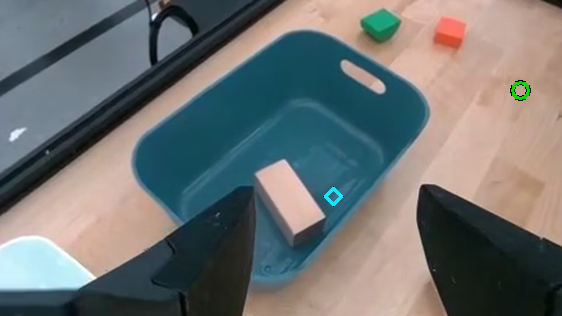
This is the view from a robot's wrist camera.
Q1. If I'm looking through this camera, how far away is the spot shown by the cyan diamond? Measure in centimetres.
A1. Around 36.2 cm.

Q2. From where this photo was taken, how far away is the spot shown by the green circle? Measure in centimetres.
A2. I'd estimate 43.9 cm.

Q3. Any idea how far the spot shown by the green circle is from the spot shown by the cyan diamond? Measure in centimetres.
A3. Just about 25.3 cm.

